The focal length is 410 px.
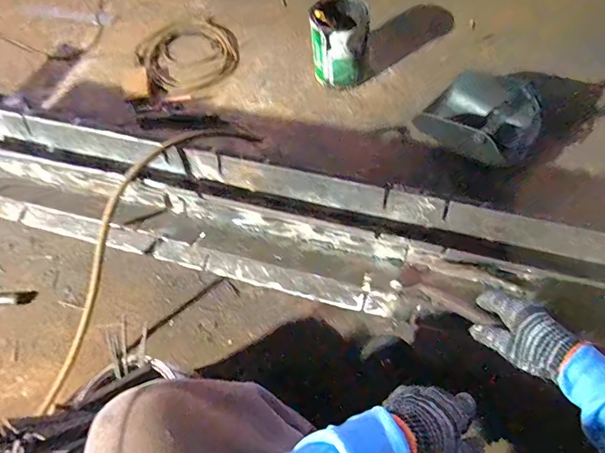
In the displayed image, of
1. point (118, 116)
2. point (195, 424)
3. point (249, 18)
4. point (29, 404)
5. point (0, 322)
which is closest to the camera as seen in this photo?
point (195, 424)

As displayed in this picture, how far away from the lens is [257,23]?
4.896ft

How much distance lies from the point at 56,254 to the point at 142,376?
538 millimetres

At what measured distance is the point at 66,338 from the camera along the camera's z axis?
944 millimetres

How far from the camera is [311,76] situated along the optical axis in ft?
4.093

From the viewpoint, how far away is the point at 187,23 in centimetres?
146.1

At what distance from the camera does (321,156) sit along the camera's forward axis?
118.6 centimetres

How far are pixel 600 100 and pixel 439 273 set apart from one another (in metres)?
0.769

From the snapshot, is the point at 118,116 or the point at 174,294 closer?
the point at 174,294

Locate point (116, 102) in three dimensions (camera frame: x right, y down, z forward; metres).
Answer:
(-0.576, -0.390, 1.354)

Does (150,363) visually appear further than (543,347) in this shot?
Yes

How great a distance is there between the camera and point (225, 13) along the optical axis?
160.8 cm

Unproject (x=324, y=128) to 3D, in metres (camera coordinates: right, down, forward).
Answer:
(0.064, -0.274, 1.151)

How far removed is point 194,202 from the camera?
75.7 centimetres

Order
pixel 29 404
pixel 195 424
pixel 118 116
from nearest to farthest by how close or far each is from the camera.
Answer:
pixel 195 424
pixel 29 404
pixel 118 116

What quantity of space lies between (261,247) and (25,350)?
2.016 ft

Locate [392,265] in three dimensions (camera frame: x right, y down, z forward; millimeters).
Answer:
(152, 64, 678)

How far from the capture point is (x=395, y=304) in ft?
2.256

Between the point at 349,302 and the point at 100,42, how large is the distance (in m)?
1.288

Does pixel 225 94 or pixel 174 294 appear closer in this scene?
pixel 174 294

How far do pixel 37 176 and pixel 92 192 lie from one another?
11.5 cm

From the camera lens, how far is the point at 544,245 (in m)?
0.614

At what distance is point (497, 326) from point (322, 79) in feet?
3.113
